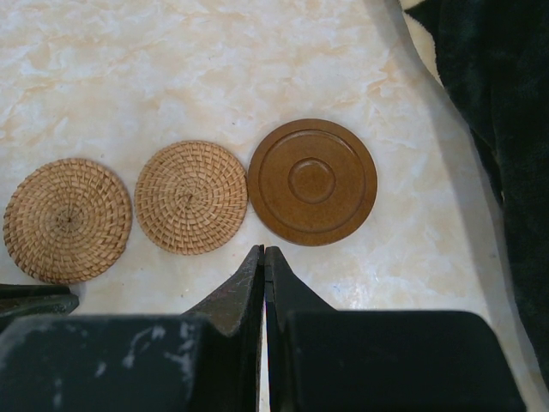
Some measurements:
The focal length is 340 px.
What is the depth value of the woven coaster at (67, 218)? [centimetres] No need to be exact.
28 centimetres
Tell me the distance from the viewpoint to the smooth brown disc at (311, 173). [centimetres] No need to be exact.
29 centimetres
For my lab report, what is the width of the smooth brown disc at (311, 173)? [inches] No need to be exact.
4 inches
